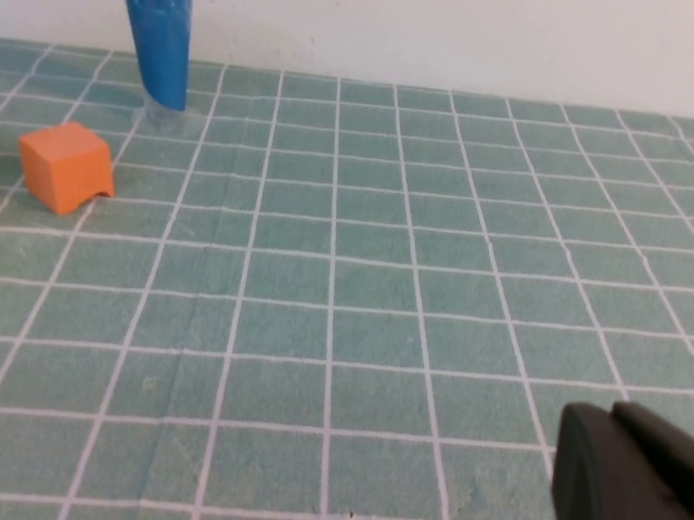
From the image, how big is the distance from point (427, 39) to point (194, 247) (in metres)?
0.30

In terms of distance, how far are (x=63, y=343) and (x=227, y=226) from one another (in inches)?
4.81

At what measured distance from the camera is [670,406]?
33.4 cm

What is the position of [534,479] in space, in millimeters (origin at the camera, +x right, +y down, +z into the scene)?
(86, 93, 290)

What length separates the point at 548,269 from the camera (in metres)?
0.41

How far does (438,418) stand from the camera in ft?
1.01

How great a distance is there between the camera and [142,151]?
17.74 inches

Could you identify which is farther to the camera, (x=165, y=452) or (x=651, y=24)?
(x=651, y=24)

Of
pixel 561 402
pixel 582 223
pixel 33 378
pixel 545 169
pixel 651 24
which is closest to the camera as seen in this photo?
pixel 33 378

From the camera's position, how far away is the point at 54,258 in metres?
0.36

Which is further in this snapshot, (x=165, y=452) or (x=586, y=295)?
(x=586, y=295)

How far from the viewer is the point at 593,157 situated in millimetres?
525

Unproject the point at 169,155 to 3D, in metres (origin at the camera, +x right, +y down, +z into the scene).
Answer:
(-0.116, -0.077, 0.451)

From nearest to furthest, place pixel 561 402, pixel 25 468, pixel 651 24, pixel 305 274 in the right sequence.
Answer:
pixel 25 468 → pixel 561 402 → pixel 305 274 → pixel 651 24

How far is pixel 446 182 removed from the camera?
1.544 ft

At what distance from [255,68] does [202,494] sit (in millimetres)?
407

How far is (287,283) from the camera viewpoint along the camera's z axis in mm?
367

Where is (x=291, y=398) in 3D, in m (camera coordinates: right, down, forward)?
(-0.022, 0.061, 0.306)

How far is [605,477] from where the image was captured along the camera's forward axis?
0.09 metres

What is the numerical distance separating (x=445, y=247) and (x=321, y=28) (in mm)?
251

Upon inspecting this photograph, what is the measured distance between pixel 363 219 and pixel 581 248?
0.14 metres

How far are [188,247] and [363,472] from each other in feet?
0.56
